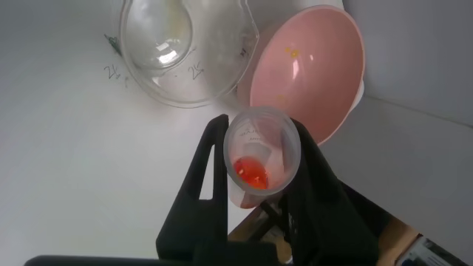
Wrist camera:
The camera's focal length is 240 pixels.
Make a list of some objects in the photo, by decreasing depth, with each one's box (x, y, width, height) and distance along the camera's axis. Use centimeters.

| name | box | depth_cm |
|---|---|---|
| pink bowl | [249, 5, 115, 139] | 29.9 |
| clear glass bowl | [120, 0, 139, 108] | 24.0 |

